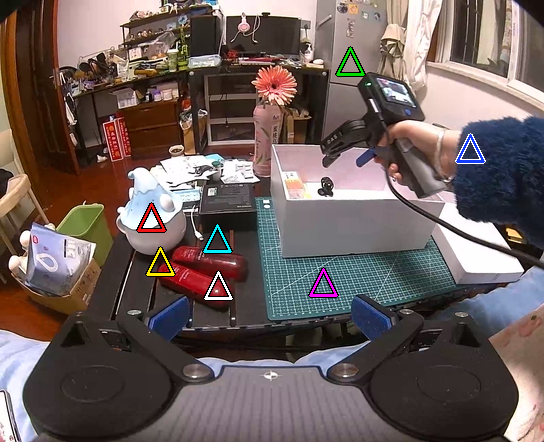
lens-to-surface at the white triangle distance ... 13.1 inches
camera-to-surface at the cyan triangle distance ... 17.6 inches
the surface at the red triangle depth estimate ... 14.0 inches
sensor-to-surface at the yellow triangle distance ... 15.6 inches
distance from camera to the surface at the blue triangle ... 7.0 inches
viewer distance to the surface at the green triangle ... 54.6 inches
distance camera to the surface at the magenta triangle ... 14.9 inches
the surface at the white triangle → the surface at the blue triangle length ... 13.5 inches
